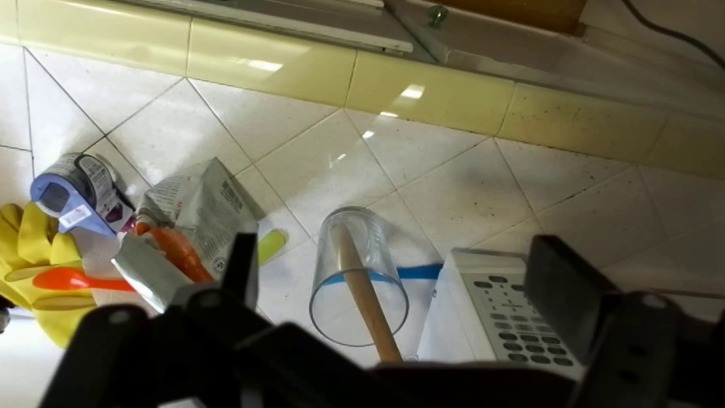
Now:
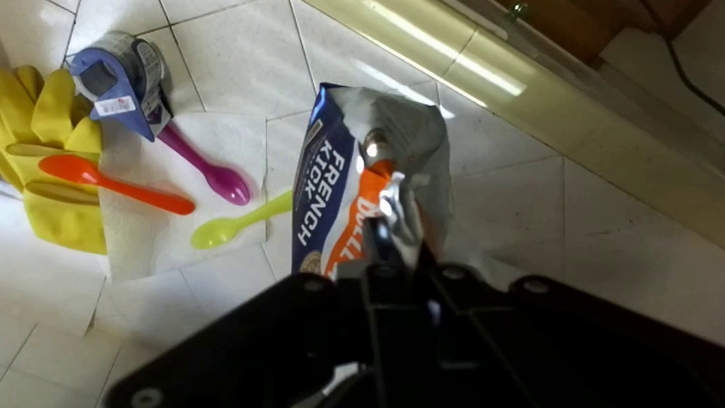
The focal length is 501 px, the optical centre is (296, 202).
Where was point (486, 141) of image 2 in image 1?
[413, 146]
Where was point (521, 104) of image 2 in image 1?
[428, 104]
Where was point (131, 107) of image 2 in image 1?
[87, 213]
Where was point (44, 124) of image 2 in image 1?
[28, 248]
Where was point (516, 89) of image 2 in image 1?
[417, 93]
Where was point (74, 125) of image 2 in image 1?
[51, 242]
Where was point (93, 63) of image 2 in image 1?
[46, 186]
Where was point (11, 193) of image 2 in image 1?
[28, 314]
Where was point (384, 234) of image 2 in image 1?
moved
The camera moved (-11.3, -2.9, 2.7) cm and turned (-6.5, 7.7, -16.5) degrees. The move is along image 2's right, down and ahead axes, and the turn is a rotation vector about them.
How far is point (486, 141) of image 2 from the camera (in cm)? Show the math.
Match in image 1: (413, 146)
Lens distortion: small
Corrected for the turn = (413, 146) rotated by (6.5, -7.7, 16.5) degrees = (365, 116)
Shift in x = 365 - 486 = -121 px
Pixels from centre = 365 - 296 = 69 px
Depth = (focal length · move right - pixels from centre · move ahead) / shift = (501 · (-11.3) - 69 · 2.7) / (-121) = (-5661.3 - 186.3) / (-121) = -5847.6 / (-121) = 48.3 cm
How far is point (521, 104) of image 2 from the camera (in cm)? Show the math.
Match in image 1: (428, 104)
Lens distortion: small
Corrected for the turn = (428, 104) rotated by (6.5, -7.7, 16.5) degrees = (391, 80)
Shift in x = 391 - 521 = -130 px
Pixels from centre = 391 - 296 = 95 px
Depth = (focal length · move right - pixels from centre · move ahead) / shift = (501 · (-11.3) - 95 · 2.7) / (-130) = (-5661.3 - 256.5) / (-130) = -5917.8 / (-130) = 45.5 cm
